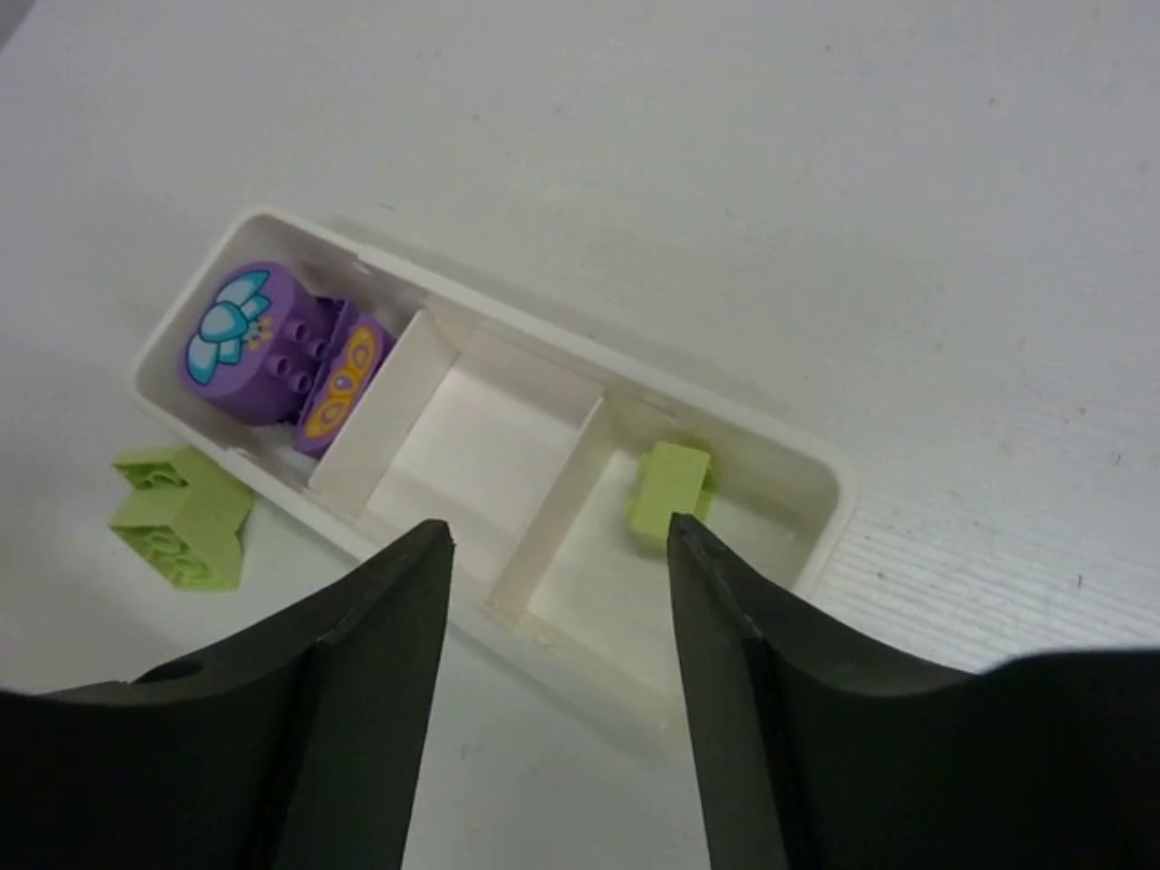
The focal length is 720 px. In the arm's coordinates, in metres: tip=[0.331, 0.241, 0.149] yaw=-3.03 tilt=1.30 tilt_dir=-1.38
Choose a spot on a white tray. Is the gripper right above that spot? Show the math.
White tray: pixel (504, 426)
Spot straight below the gripper: (663, 625)
Offset right in the image ~ -0.060 m
Offset up in the image ~ 0.082 m
Image right, in the arm's axes = (cos(yaw), sin(yaw)) = (cos(-3.03), sin(-3.03)) = (-0.994, -0.111)
Image up, in the arm's axes = (-sin(yaw), cos(yaw)) = (0.111, -0.994)
Move = offset right * image right + offset up * image up = -0.060 * (-0.994, -0.111) + 0.082 * (0.111, -0.994) = (0.069, -0.075) m
Target = tip + move = (0.331, 0.241) + (0.069, -0.075) = (0.400, 0.166) m
Distance to move = sqrt(0.069**2 + (-0.075)**2) = 0.102 m
Lined up (within 0.02 m)? 0.102 >= 0.02, so no
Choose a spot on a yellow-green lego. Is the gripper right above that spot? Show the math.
Yellow-green lego: pixel (675, 472)
Spot straight below the gripper: (663, 625)
Offset right in the image ~ 0.014 m
Offset up in the image ~ 0.042 m
Image right, in the arm's axes = (cos(yaw), sin(yaw)) = (cos(-3.03), sin(-3.03)) = (-0.994, -0.111)
Image up, in the arm's axes = (-sin(yaw), cos(yaw)) = (0.111, -0.994)
Move = offset right * image right + offset up * image up = 0.014 * (-0.994, -0.111) + 0.042 * (0.111, -0.994) = (-0.009, -0.043) m
Target = tip + move = (0.331, 0.241) + (-0.009, -0.043) = (0.322, 0.198) m
Distance to move = sqrt((-0.009)**2 + (-0.043)**2) = 0.044 m
Lined up (within 0.02 m)? 0.044 >= 0.02, so no
